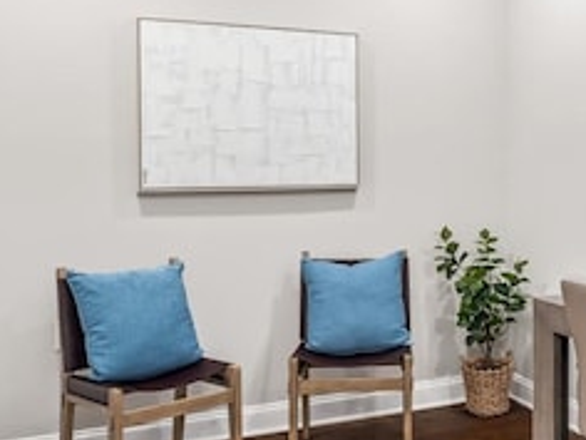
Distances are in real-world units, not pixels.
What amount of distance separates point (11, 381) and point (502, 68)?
9.00ft

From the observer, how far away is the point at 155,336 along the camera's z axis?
3.38 meters

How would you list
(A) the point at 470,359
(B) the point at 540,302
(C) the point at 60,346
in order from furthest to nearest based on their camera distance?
1. (A) the point at 470,359
2. (C) the point at 60,346
3. (B) the point at 540,302

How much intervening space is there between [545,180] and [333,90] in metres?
1.14

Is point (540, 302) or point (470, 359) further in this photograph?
point (470, 359)

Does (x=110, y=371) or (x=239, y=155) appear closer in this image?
(x=110, y=371)

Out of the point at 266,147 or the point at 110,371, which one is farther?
the point at 266,147

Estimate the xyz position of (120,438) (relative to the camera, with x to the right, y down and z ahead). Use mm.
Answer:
(-564, 745, 3126)

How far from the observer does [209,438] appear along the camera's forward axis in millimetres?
4030

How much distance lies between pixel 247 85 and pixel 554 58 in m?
1.48

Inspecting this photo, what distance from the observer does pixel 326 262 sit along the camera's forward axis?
3815mm

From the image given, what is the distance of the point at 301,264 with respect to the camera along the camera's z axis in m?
3.88

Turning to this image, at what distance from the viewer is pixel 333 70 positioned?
409 centimetres

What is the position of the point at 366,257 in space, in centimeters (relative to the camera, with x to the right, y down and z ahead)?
(38, 18, 422)

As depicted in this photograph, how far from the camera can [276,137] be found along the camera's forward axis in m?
4.03

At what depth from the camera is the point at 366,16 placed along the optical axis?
4163 millimetres

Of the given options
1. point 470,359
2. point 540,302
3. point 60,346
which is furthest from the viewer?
point 470,359

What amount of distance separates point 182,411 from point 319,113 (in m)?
1.53

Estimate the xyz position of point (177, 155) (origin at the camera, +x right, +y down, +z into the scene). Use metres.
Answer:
(-0.49, -0.29, 3.91)

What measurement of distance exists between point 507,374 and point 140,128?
209 centimetres

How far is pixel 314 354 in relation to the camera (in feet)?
11.9

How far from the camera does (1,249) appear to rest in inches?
149

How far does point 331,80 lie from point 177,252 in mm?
1068
